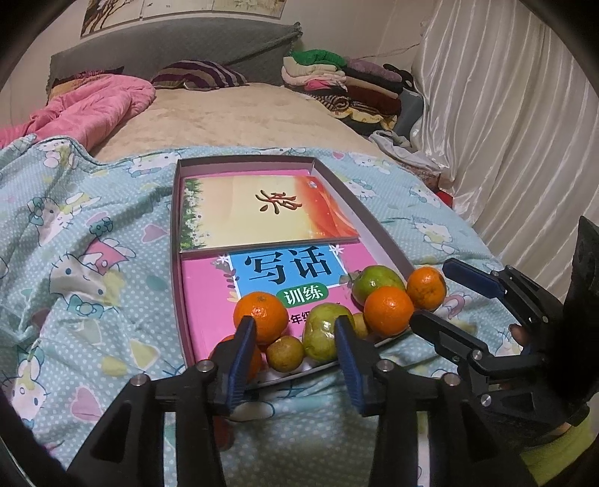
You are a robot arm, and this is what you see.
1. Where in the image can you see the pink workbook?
[288, 274]
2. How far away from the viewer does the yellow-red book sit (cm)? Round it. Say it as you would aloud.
twenty-six centimetres
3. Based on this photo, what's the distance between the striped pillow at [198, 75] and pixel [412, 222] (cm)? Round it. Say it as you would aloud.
one hundred thirty-five centimetres
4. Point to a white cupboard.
white cupboard not found
